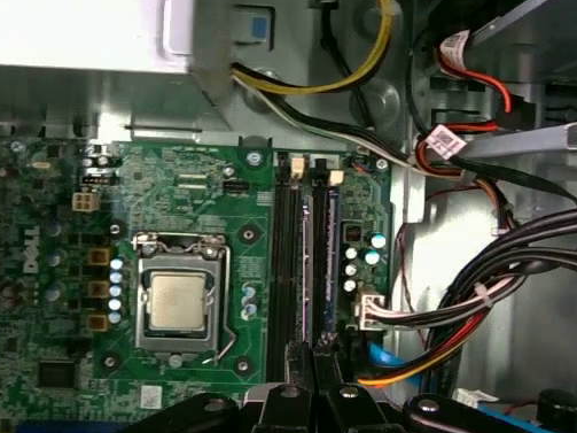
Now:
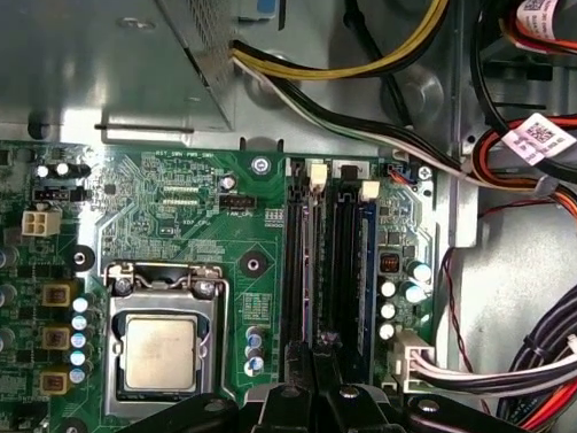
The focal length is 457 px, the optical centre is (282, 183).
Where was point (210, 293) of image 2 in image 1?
[215, 256]
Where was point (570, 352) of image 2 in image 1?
[476, 294]
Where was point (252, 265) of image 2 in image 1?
[248, 235]
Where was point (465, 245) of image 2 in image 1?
[414, 220]
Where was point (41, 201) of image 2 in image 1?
[86, 185]
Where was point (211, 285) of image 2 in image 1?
[216, 250]
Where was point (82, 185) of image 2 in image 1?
[116, 173]
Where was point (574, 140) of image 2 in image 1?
[464, 143]
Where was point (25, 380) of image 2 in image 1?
[74, 322]
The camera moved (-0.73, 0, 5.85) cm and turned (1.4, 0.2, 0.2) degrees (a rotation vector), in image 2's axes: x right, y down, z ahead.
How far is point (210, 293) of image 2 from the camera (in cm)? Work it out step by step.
Same point in image 1: (215, 256)
Lens distortion: small
Corrected for the turn = (215, 256) rotated by (-1.4, -0.2, -0.2) degrees = (213, 268)
Shift in y = 268 - 293 = -25 px
Pixels from centre = 268 - 183 = 85 px
Depth = (focal length * move down - pixels from centre * move ahead) / shift = (457 * 0 - 85 * 5.85) / (-25) = (0 - 497.25) / (-25) = -497.25 / (-25) = 19.9 cm
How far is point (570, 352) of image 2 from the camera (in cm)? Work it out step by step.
Same point in image 1: (476, 294)
Lens distortion: small
Corrected for the turn = (476, 294) rotated by (-1.4, -0.2, -0.2) degrees = (476, 305)
Shift in x = 476 - 570 = -94 px
Pixels from centre = 476 - 282 = 194 px
Depth = (focal length * move right - pixels from centre * move ahead) / shift = (457 * (-0.73) - 194 * 5.85) / (-94) = (-333.61 - 1134.9) / (-94) = -1468.51 / (-94) = 15.6 cm
